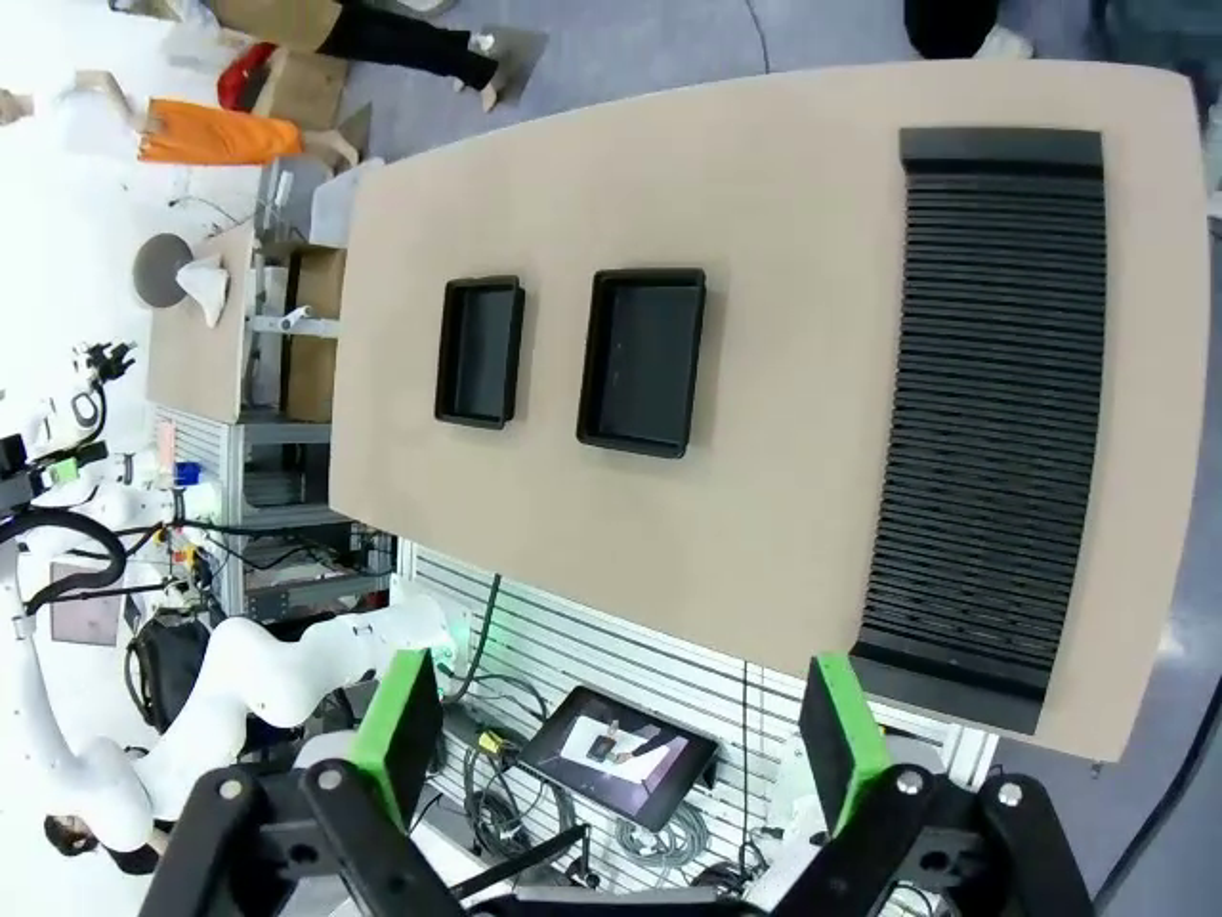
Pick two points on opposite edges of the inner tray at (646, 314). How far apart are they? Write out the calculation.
True size ≈ 19.0 cm
Edge pixels: (631, 452), (651, 269)
Size in pixels = √((651 - 631)² + (452 - 269)²) = 184 px
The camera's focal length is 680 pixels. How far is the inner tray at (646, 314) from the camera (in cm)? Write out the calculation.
Depth = focal length × true size / size in pixels = 680 × 19.0 / 184 = 70.2 cm
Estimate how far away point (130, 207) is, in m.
2.617
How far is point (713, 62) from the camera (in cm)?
156.9
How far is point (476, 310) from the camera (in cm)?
88.7
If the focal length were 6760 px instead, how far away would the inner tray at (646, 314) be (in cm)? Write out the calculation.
Depth = focal length × true size / size in pixels = 6760 × 19.0 / 184 = 698.0 cm
